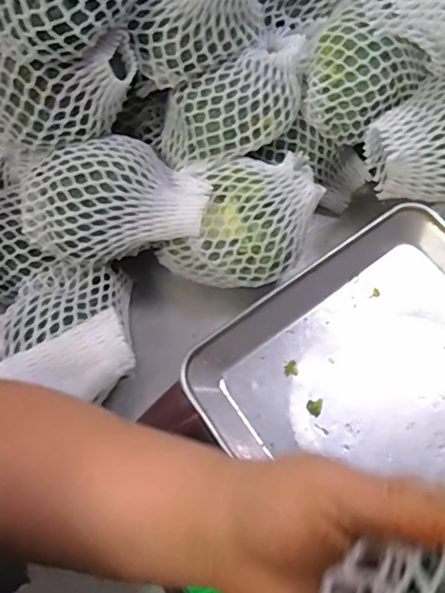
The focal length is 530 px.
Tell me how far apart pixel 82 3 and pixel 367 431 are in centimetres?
36.9

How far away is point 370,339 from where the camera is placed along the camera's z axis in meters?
0.399

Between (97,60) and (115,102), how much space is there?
44 millimetres

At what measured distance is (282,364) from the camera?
38.9 cm

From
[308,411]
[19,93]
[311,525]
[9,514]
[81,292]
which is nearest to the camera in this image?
[311,525]

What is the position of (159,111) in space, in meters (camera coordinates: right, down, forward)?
(-0.065, -0.189, 0.521)

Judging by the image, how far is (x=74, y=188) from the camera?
17.56 inches

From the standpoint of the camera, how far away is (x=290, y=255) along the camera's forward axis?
19.08 inches

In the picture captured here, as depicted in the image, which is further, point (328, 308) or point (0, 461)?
point (328, 308)

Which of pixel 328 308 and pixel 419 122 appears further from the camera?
pixel 419 122

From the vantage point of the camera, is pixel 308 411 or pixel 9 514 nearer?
pixel 9 514

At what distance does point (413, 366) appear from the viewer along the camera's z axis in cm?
39.0

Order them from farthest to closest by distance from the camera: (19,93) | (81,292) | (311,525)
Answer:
(81,292) > (19,93) > (311,525)

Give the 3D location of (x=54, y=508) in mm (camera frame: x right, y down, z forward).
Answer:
(-87, 108, 289)

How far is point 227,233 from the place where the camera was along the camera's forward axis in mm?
488

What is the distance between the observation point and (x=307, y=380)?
0.385 metres

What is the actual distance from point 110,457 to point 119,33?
0.338m

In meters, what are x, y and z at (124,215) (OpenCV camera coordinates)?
(-0.086, -0.072, 0.460)

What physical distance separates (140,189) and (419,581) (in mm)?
357

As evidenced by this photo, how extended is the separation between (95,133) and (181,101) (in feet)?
0.277

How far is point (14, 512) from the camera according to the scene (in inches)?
11.43

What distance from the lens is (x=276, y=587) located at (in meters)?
0.246

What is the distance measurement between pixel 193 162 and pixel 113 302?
0.499ft
